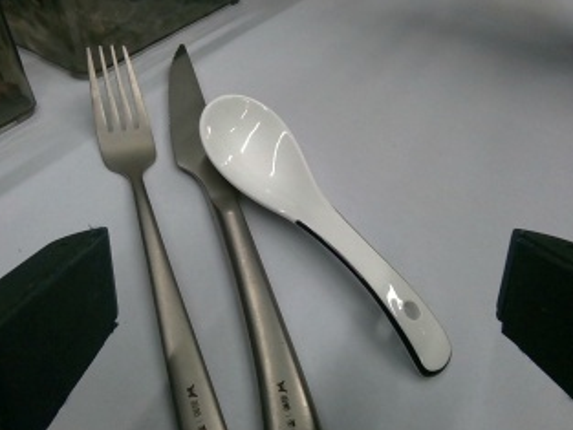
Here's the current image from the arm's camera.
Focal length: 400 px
Depth reading at the spot at (548, 75)? [centimeters]
Answer: approximately 29.1 cm
How much farther from the viewer is the spot at (559, 235) than the spot at (529, 251)? [centimeters]
Answer: approximately 11.2 cm
Tell me which of the spot at (359, 97) and the spot at (484, 388) sits nearer to the lens.
Answer: the spot at (484, 388)
